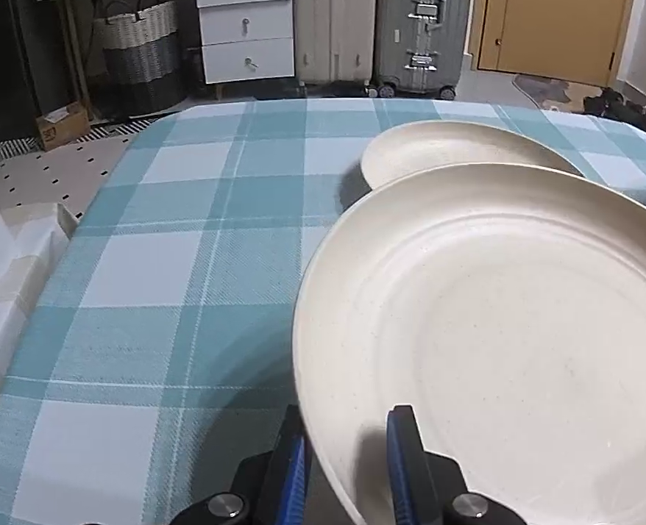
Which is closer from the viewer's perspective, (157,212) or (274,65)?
(157,212)

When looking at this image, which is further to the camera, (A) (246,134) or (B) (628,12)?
(B) (628,12)

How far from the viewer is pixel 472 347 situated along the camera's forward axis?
16.9 cm

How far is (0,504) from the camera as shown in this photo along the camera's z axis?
181 mm

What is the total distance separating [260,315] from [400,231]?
12.9 centimetres

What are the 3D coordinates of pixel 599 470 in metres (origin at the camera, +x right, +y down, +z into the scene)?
(0.103, 0.076, 0.133)

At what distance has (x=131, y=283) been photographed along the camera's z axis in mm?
317

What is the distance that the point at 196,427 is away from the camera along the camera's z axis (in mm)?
228

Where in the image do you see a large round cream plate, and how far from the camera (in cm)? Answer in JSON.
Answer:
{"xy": [546, 369], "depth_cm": 16.2}

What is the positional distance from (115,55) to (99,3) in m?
0.29

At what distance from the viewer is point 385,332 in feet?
0.56

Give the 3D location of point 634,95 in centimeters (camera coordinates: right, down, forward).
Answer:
(196.7, -112.5, 225.9)

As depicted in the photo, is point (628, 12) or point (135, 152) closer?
point (135, 152)

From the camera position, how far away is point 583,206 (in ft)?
0.69

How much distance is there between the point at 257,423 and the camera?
230 mm

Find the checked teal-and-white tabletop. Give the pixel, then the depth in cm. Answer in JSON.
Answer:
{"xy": [187, 253], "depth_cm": 34.2}

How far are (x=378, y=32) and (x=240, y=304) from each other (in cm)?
181.7

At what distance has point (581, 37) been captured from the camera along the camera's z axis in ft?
7.22

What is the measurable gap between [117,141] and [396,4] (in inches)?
51.54
